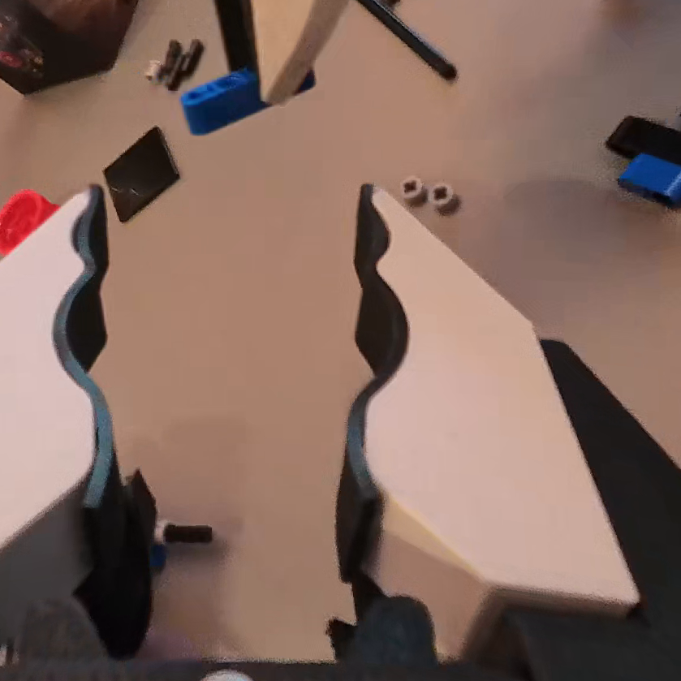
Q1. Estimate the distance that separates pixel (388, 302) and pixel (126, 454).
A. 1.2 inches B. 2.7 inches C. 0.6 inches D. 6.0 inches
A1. D.

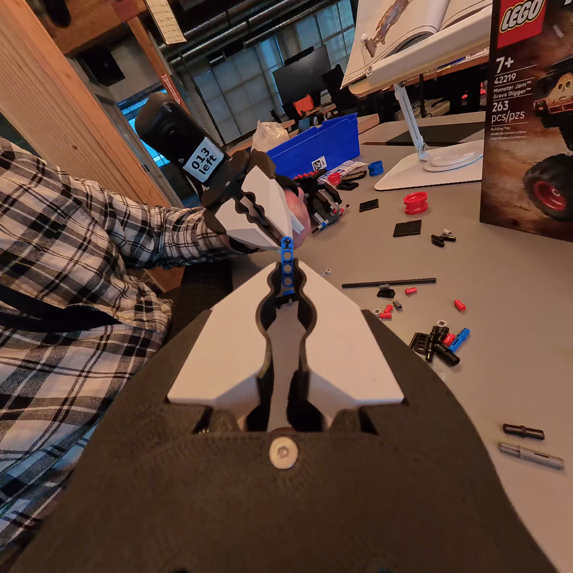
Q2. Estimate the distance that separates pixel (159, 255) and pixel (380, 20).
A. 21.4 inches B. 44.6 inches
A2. A.

